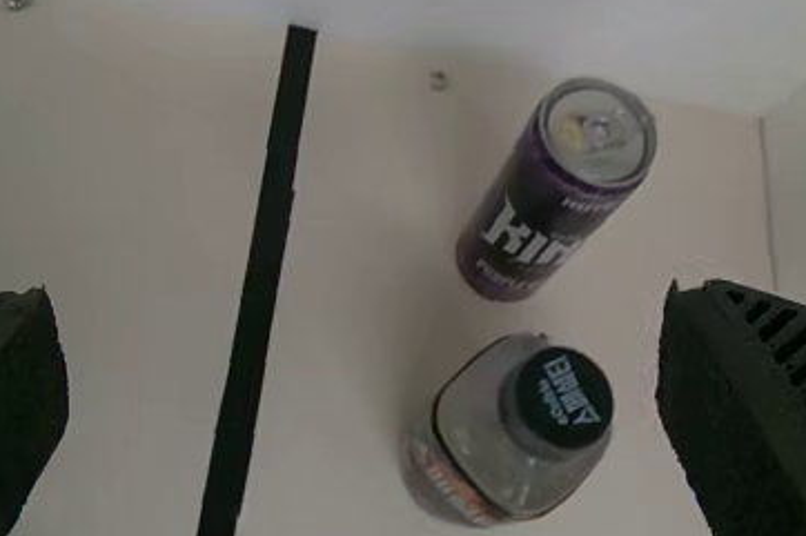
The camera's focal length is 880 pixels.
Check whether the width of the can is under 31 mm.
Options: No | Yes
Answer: No
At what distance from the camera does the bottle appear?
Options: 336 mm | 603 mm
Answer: 336 mm
